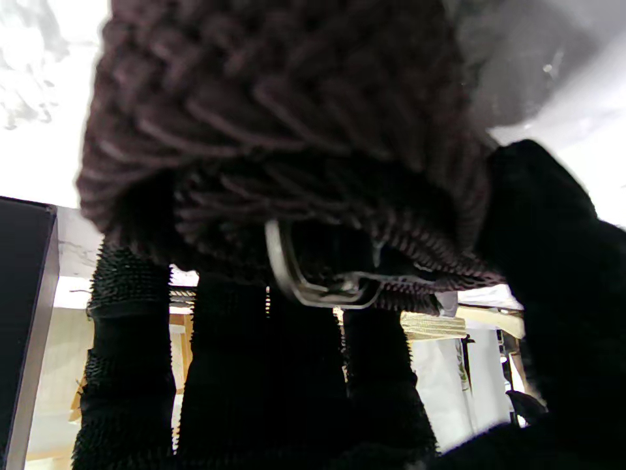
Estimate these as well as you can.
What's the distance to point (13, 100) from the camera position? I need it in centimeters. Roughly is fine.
about 8 cm
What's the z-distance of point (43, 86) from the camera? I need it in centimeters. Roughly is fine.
about 8 cm
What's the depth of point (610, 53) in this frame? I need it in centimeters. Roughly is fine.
about 7 cm
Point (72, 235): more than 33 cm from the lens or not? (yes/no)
no
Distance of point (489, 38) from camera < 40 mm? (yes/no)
no
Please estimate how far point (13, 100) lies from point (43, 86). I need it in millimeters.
about 11 mm
